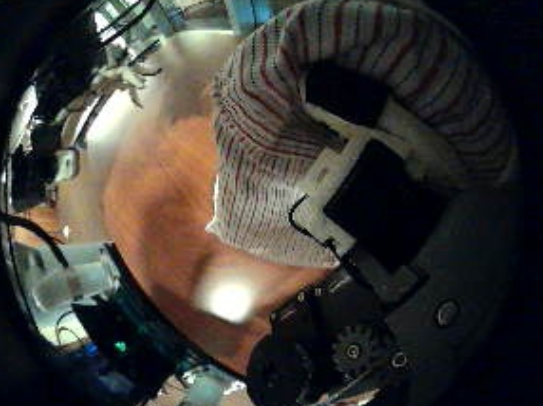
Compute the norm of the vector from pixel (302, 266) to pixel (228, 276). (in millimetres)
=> 106 millimeters.
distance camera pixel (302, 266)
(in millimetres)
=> 186 millimeters.
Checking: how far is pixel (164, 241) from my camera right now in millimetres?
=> 195 millimeters.
